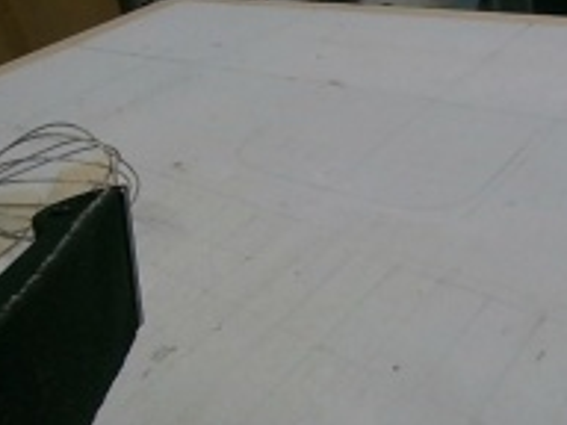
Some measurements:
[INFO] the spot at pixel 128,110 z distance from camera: 44 cm.
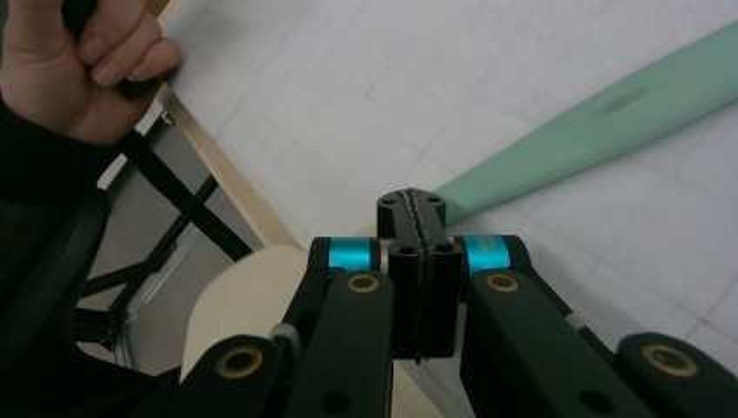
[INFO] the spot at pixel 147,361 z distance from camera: 123 cm.
